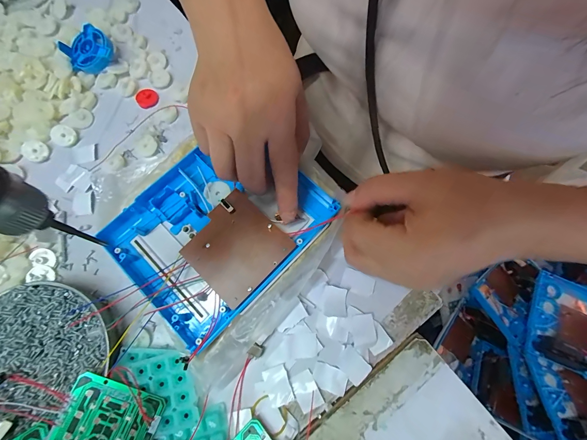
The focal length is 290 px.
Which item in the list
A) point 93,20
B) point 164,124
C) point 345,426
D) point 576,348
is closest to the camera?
point 345,426

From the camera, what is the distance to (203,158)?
0.875ft

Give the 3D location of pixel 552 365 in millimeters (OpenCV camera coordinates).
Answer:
(498, 280, 557)

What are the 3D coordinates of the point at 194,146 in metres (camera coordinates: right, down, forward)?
(-0.090, -0.067, 0.261)

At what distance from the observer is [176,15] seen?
14.07 inches

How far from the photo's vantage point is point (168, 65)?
1.109ft

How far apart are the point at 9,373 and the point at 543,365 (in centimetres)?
79.2

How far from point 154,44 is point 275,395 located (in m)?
0.402

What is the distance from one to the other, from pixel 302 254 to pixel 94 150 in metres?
0.258

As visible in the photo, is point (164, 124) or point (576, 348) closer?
point (164, 124)

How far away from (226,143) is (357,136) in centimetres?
15.9

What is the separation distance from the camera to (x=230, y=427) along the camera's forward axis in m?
0.239

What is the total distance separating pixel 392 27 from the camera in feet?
0.586

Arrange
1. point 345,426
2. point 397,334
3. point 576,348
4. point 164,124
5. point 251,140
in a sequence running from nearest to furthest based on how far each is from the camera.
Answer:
1. point 251,140
2. point 345,426
3. point 397,334
4. point 164,124
5. point 576,348

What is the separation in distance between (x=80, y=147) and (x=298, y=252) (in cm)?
27.3

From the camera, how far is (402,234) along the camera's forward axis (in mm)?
181

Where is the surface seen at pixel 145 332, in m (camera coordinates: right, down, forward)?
(-0.134, 0.103, 0.263)

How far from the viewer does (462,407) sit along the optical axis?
0.758 feet

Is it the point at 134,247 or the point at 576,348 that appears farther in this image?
the point at 576,348

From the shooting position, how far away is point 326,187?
0.256 m

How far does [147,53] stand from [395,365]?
16.46 inches

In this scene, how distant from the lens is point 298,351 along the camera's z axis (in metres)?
0.255

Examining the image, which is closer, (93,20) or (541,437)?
(93,20)
